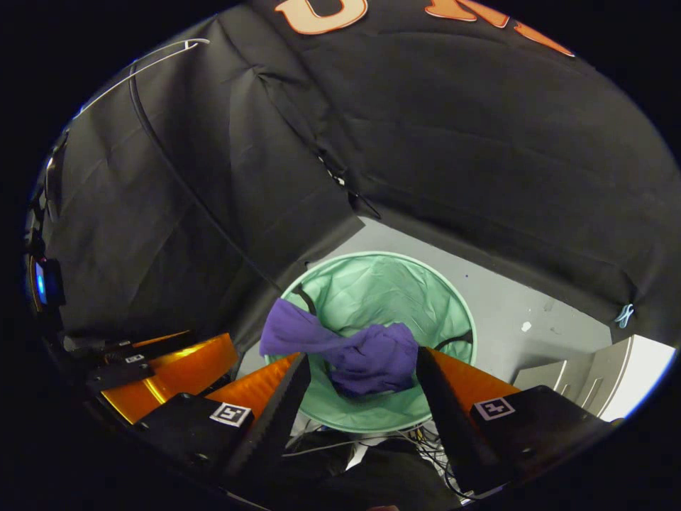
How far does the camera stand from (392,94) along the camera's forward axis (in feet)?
1.66

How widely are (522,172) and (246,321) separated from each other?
49.43 inches

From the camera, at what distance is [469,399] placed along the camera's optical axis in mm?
73

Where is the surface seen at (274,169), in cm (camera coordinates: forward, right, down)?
(88.1, -28.8, -41.8)

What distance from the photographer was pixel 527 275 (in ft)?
2.34

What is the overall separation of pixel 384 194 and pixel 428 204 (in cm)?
22.0

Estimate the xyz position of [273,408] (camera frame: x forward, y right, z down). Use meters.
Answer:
(0.079, -0.033, 0.079)

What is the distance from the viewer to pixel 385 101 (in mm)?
543

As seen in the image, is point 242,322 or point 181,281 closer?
point 181,281

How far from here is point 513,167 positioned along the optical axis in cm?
46.6

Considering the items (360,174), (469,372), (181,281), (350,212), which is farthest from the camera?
(350,212)

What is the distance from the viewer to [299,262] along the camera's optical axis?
1191 millimetres

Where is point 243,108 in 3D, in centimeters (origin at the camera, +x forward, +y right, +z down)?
(64.9, -39.1, -65.2)

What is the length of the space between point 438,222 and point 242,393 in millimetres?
997

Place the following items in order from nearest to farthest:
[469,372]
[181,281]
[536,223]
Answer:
[469,372] < [536,223] < [181,281]

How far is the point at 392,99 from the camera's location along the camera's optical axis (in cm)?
52.4

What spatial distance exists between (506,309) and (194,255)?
1.22m

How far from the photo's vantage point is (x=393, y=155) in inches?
29.64

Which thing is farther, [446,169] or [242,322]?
[242,322]

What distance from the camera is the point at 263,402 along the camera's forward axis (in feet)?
0.28

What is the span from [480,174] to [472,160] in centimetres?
6.5

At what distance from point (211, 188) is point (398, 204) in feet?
2.67
